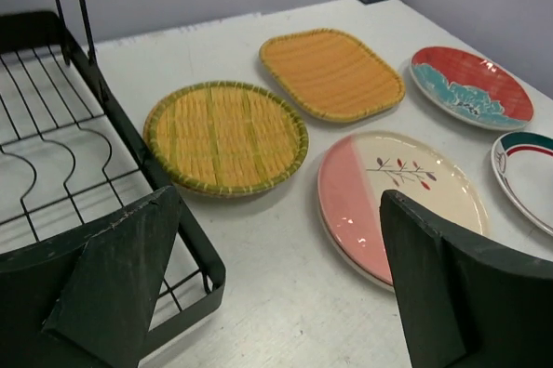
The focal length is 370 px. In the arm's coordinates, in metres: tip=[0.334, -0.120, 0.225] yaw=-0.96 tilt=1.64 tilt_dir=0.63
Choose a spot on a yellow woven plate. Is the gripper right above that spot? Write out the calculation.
Yellow woven plate: pixel (226, 138)
Where the gripper would land: (232, 349)
Offset right in the image ≈ -0.034 m
Offset up in the image ≈ 0.217 m
Image right, in the arm's axes = (cos(yaw), sin(yaw)) = (cos(-0.96), sin(-0.96)) = (0.574, -0.819)
Image up, in the arm's axes = (-sin(yaw), cos(yaw)) = (0.819, 0.574)
Move = offset right × image right + offset up × image up = -0.034 × (0.574, -0.819) + 0.217 × (0.819, 0.574) = (0.158, 0.152) m
Goal = tip + move = (0.334, -0.120) + (0.158, 0.152) = (0.492, 0.032) m
Length of the move = √(0.158² + 0.152²) = 0.219 m
Lined up (within 0.02 m)? 0.219 ≥ 0.02, so no
